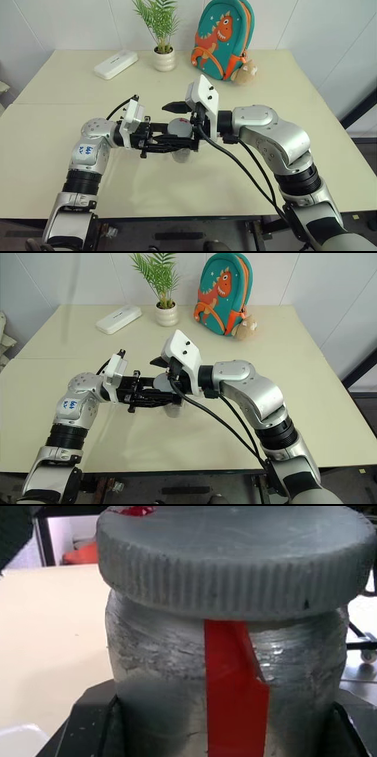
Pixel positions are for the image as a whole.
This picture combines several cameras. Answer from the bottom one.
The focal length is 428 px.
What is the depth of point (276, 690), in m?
0.07
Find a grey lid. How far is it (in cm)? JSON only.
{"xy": [237, 549], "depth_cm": 6.0}
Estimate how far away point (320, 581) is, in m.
0.06
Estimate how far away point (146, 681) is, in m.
0.07
